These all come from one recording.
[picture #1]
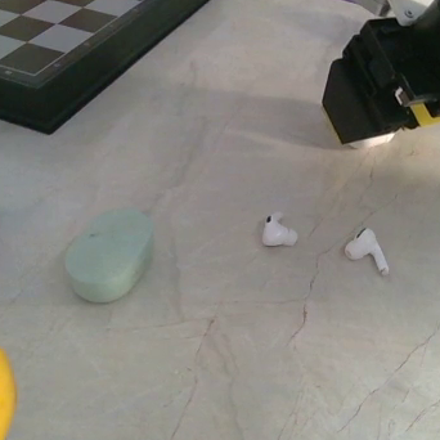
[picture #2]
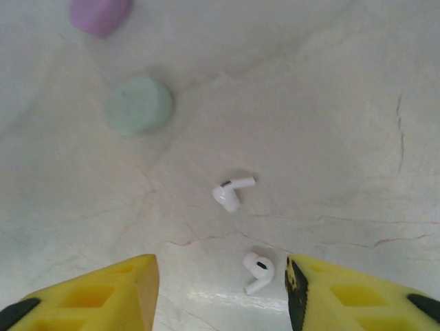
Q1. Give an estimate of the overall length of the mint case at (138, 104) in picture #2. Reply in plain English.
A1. Maybe 60 millimeters.

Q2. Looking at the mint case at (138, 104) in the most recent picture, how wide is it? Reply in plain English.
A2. I'd put it at 43 millimeters.

